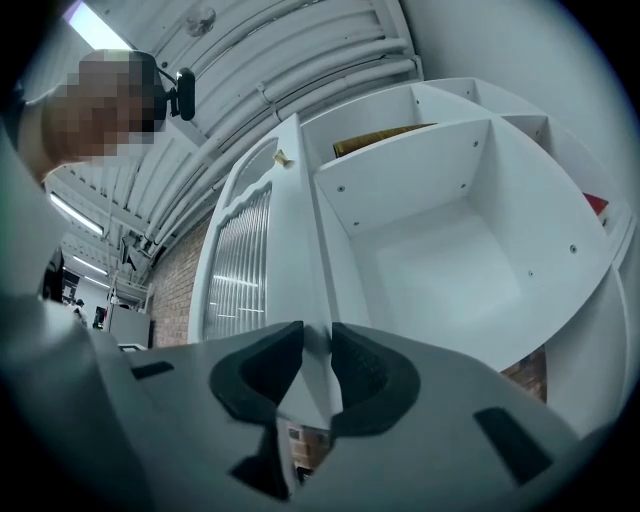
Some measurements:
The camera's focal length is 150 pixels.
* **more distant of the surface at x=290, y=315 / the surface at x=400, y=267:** The surface at x=400, y=267.
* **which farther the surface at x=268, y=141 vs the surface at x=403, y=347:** The surface at x=268, y=141.
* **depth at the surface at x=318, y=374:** 10 centimetres.
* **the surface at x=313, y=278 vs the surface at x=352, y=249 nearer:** The surface at x=313, y=278.
